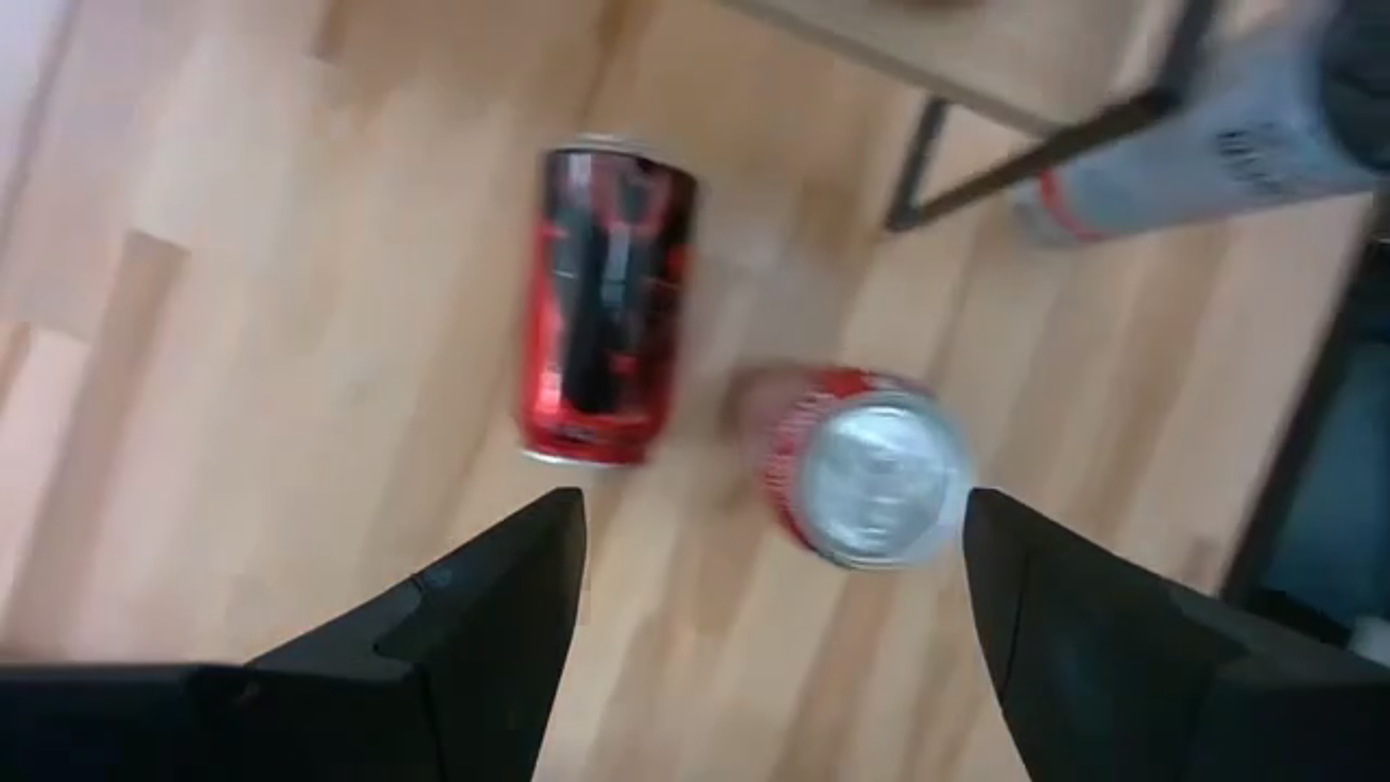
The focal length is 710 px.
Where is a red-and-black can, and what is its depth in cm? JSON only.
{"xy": [620, 198], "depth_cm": 24.7}
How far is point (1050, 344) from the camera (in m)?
0.330
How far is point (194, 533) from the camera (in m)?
0.301
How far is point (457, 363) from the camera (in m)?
0.308
